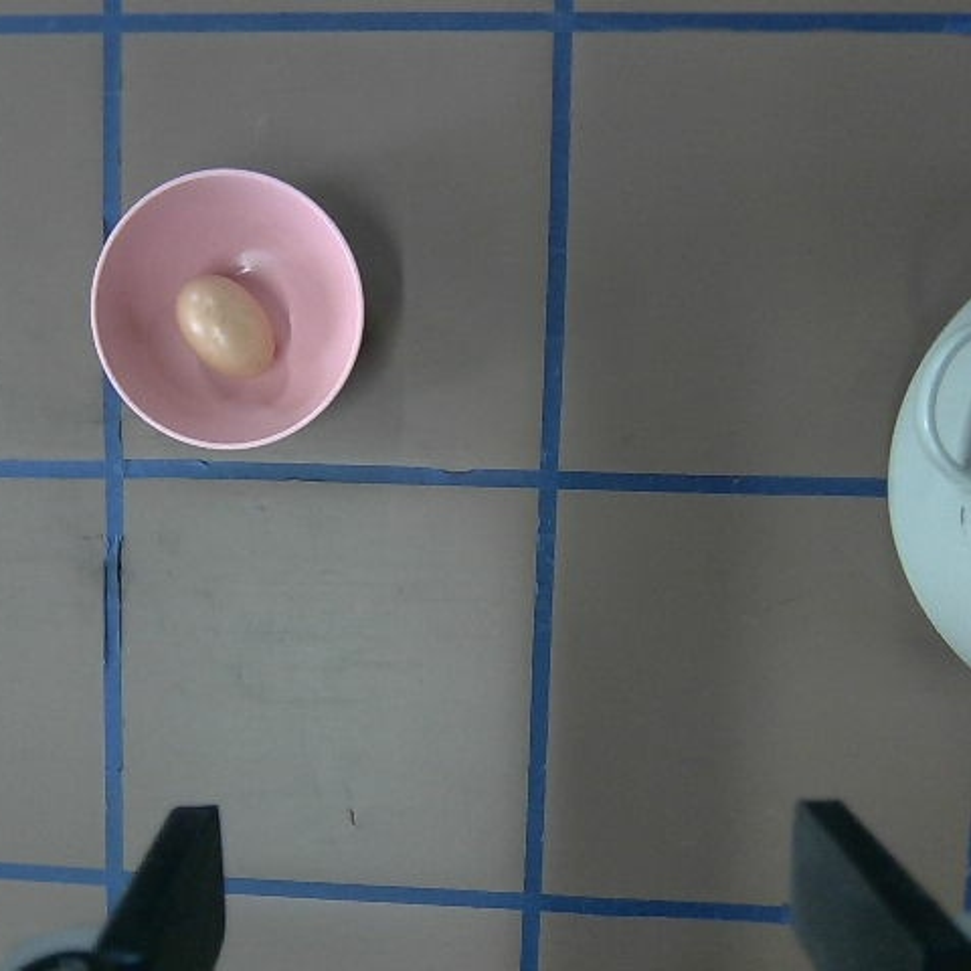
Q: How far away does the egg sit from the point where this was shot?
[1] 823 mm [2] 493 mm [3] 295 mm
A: 2
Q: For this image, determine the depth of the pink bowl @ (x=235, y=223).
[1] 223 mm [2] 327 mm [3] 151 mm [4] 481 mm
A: 4
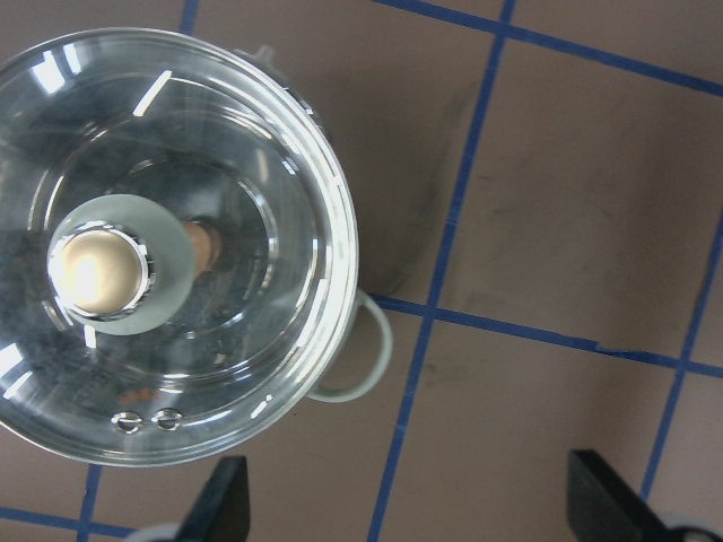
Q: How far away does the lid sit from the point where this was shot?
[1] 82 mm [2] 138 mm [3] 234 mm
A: 3
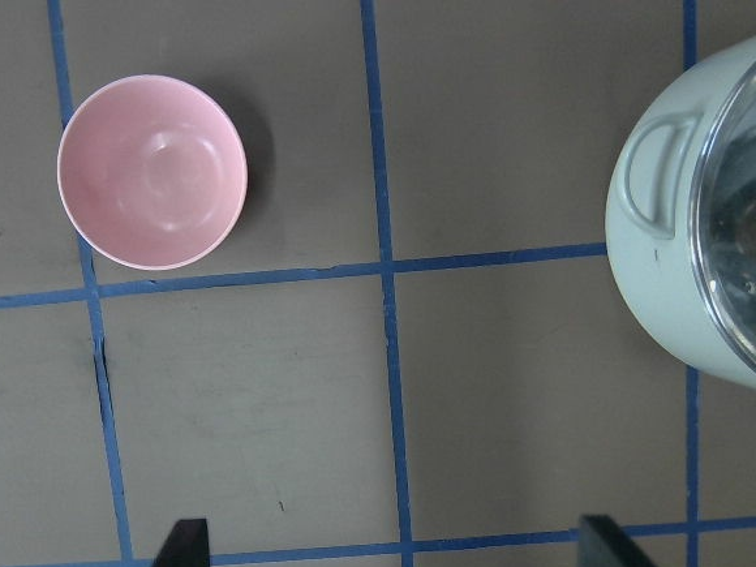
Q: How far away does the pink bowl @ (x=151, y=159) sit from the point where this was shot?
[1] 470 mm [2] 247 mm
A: 1
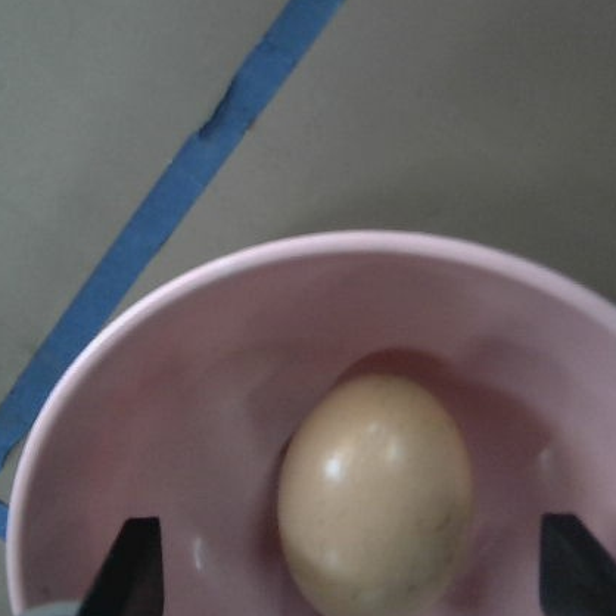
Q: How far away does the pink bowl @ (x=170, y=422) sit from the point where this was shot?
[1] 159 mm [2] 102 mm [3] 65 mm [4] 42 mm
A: 1
